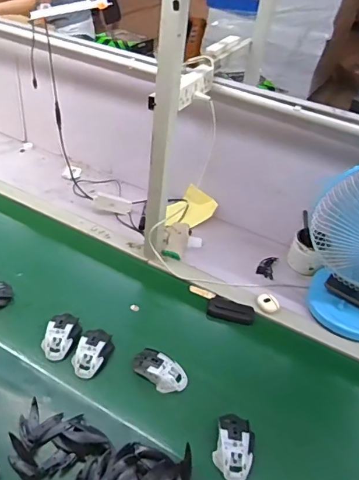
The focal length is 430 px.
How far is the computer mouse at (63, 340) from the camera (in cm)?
95.1
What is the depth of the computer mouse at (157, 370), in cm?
90.6
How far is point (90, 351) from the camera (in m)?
0.901
